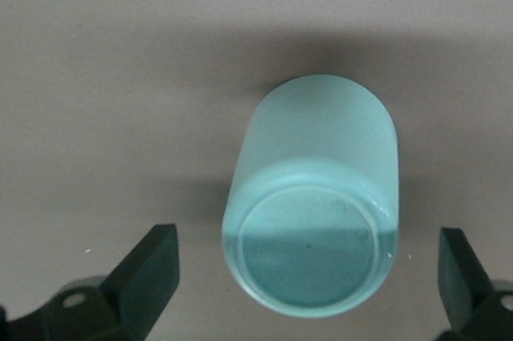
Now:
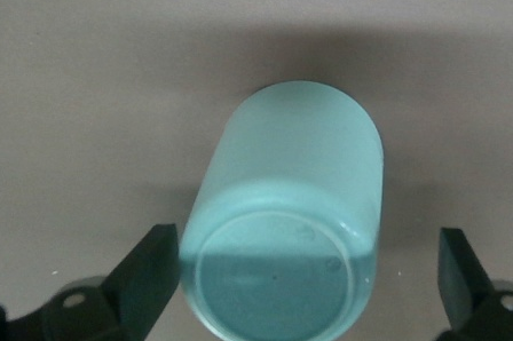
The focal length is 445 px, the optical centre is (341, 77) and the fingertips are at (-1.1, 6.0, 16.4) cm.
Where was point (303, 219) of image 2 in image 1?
[337, 193]
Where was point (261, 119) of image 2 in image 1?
[289, 108]
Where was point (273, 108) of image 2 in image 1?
[300, 98]
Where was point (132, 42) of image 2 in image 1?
[167, 36]
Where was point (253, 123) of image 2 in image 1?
[282, 111]
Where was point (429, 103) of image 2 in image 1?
[441, 98]
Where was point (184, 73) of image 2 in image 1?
[214, 67]
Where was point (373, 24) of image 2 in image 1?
[392, 23]
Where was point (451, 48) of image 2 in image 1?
[462, 47]
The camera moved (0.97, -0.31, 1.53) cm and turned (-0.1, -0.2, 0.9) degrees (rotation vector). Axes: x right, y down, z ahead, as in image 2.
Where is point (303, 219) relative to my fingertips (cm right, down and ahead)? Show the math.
In image 1: (337, 193)
Lens distortion: small
Corrected for the turn = (337, 193) rotated by (0.1, 0.2, -0.9) degrees = (340, 192)
Shift in x = 340 - 303 = 37 px
Pixels from centre = 340 - 341 = -1 px
Depth = (focal length * move right - pixels from centre * move ahead) / shift = (445 * 0.97 - (-1) * 1.53) / 37 = (431.65 - (-1.53)) / 37 = 433.18 / 37 = 11.7 cm
Right of the camera = (x - centre x) * depth / focal length = (303 - 341) * 11.7 / 445 = -1.0 cm
Down from the camera = (y - centre y) * depth / focal length = (219 - 77) * 11.7 / 445 = 3.7 cm
Offset = (right, down, depth) - fingertips = (-1.0, 3.7, 11.7) - (-1.1, 6.0, 16.4) = (0.1, -2.3, -4.7) cm
Would closing now pinch that exact spot? no
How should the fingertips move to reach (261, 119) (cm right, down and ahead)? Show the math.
In image 1: (289, 108)
Lens distortion: small
Corrected for the turn = (289, 108) rotated by (0.1, 0.2, -0.9) degrees = (291, 108)
Shift in x = 291 - 261 = 30 px
Pixels from centre = 291 - 341 = -50 px
Depth = (focal length * move right - pixels from centre * move ahead) / shift = (445 * 0.97 - (-50) * 1.53) / 30 = (431.65 - (-76.5)) / 30 = 508.15 / 30 = 16.9 cm
Right of the camera = (x - centre x) * depth / focal length = (261 - 341) * 16.9 / 445 = -3.0 cm
Down from the camera = (y - centre y) * depth / focal length = (119 - 77) * 16.9 / 445 = 1.6 cm
Offset = (right, down, depth) - fingertips = (-3.0, 1.6, 16.9) - (-1.1, 6.0, 16.4) = (-1.9, -4.4, 0.5) cm
Would closing now pinch that exact spot? no
